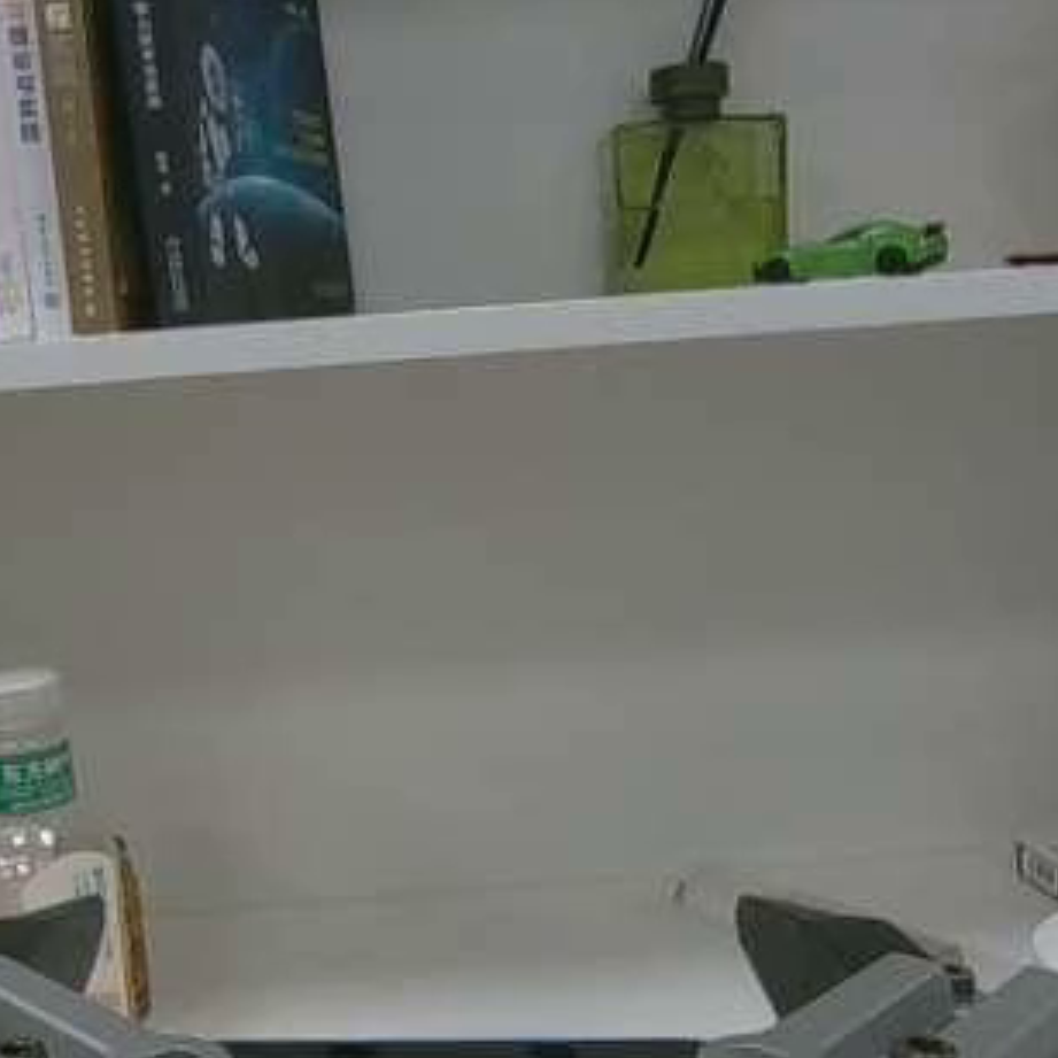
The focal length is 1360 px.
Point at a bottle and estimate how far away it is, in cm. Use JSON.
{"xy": [697, 177], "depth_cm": 70.2}
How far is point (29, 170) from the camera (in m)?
0.551
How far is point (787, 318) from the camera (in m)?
0.520
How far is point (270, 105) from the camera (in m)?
0.641
